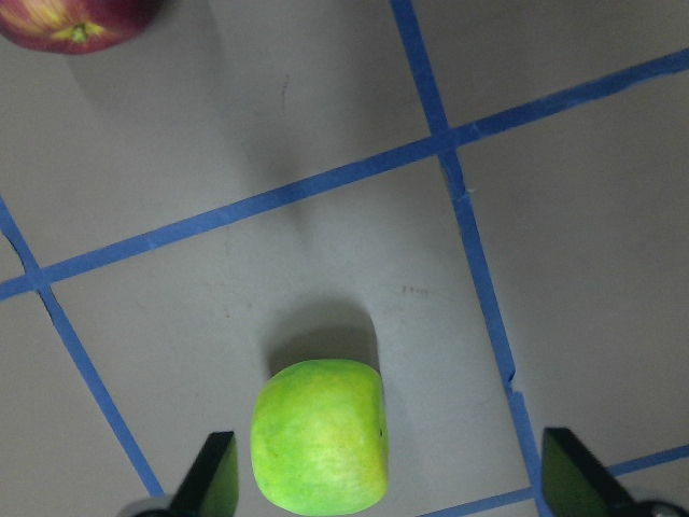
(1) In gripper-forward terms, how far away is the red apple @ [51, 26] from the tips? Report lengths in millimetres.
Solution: 45 mm.
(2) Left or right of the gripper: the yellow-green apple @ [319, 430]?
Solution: Left.
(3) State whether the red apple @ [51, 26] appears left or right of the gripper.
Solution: Left.
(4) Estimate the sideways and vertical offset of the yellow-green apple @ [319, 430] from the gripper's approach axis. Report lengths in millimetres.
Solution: Left by 26 mm, then down by 29 mm.
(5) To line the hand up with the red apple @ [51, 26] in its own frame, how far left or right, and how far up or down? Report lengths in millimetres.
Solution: Left by 126 mm, then up by 143 mm.
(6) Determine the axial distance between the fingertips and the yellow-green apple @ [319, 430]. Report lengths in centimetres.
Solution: 6.9 cm.
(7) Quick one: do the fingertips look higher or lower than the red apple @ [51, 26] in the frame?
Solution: Lower.
